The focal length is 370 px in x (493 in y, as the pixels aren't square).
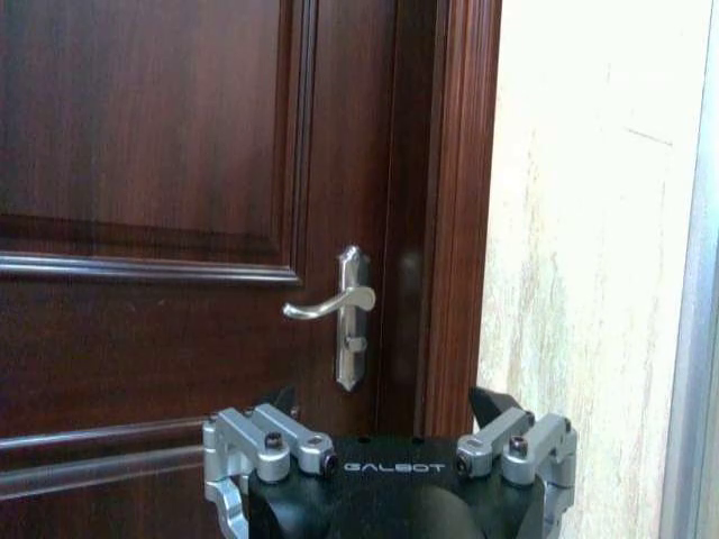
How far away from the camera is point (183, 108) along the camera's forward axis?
410 mm

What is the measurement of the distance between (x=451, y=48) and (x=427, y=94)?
46mm

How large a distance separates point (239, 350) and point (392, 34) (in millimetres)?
376

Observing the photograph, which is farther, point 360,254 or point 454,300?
point 360,254

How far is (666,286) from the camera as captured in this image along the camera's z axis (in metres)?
0.645

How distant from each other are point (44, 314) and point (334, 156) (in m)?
0.342

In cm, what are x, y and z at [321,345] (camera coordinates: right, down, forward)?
(-5.9, 7.3, 48.8)

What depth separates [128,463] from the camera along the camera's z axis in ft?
1.335

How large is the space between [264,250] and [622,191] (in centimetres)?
55.7

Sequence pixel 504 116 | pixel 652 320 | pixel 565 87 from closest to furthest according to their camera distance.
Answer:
pixel 504 116, pixel 565 87, pixel 652 320

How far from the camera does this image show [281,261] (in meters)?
0.464

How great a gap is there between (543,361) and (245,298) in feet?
1.368

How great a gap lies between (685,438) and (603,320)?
0.882 feet

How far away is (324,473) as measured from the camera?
0.130m

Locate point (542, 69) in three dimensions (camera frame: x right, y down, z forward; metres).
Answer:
(0.241, -0.209, 0.499)

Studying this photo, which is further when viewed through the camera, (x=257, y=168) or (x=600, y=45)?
(x=600, y=45)

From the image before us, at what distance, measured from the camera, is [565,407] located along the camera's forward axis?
549 mm

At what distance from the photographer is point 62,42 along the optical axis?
36.6 centimetres

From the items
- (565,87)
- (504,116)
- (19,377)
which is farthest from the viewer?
(565,87)

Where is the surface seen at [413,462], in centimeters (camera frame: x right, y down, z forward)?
(1.8, 5.3, 13.5)

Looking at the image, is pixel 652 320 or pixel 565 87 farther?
pixel 652 320

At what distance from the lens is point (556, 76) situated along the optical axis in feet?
1.678

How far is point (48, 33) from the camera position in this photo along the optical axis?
36.1 centimetres
